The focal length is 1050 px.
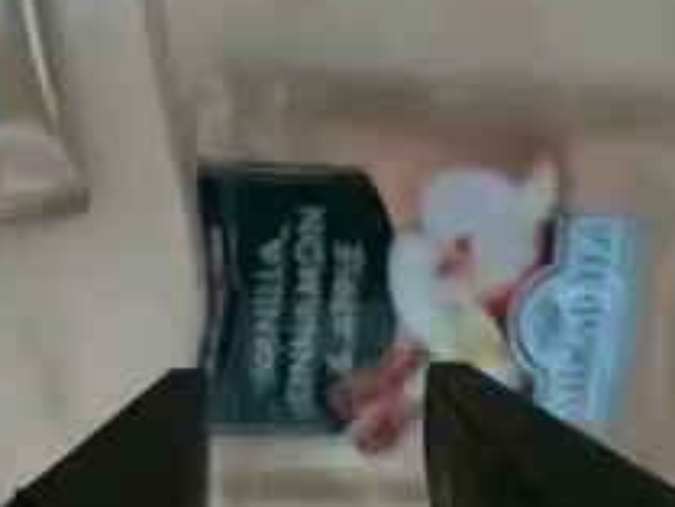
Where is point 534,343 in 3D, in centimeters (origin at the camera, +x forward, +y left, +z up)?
(16.2, -2.9, -1.4)

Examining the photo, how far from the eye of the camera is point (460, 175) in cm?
15.5

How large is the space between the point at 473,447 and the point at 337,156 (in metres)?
0.070

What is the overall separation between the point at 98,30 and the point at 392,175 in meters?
0.047

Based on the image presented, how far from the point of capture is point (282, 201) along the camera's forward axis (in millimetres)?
153

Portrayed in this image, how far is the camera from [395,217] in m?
0.155

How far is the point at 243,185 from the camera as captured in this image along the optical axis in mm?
152

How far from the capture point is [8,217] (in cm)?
15.1

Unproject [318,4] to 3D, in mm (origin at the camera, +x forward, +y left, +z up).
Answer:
(149, 3, 35)

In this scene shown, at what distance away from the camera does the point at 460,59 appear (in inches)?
6.05

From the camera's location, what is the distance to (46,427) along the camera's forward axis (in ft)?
0.537

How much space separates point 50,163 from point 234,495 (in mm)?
62

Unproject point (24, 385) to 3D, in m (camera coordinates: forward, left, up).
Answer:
(0.161, 0.049, -0.021)

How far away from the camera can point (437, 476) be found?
103 mm

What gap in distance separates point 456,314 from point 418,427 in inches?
0.77

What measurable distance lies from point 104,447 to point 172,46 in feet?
0.263

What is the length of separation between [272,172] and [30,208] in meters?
0.036

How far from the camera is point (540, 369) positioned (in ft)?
0.537
